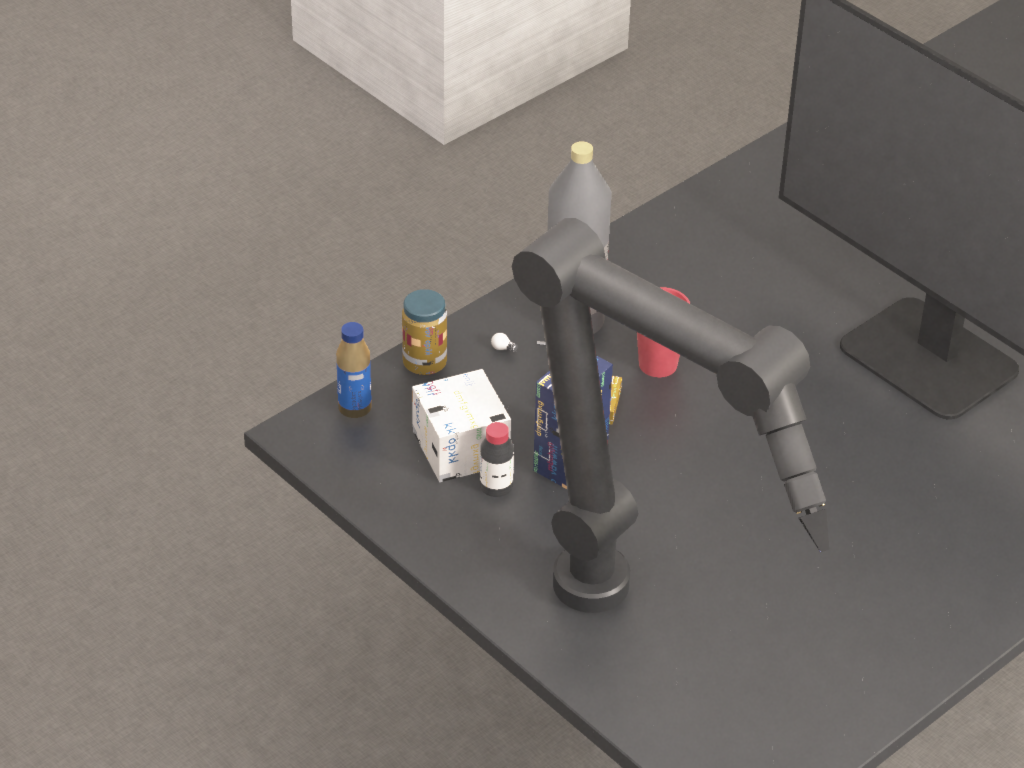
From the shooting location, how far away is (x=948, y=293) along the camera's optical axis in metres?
3.430

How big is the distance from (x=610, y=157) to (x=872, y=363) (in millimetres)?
1578

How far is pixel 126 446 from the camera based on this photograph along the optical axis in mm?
4347

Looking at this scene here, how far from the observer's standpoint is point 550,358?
2.947 meters

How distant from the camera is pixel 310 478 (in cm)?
333.3

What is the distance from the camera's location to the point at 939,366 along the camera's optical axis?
3509 millimetres

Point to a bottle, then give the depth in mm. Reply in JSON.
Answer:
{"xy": [496, 461], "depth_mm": 3267}

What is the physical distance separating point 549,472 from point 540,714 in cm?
71.1

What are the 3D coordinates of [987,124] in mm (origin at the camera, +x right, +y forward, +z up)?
(625, 3221, 341)

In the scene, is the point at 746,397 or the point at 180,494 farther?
the point at 180,494

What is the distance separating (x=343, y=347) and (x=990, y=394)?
36.23 inches

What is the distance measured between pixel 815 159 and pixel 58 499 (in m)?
1.517

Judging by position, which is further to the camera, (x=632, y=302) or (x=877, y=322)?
(x=877, y=322)

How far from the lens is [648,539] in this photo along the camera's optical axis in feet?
10.694

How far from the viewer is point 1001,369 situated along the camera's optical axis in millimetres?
3507

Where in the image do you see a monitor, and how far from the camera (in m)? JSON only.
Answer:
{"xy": [913, 198], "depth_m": 3.396}

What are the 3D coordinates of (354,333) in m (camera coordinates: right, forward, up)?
(-0.214, 3.335, 0.069)

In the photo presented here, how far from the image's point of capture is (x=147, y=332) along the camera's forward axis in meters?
4.573
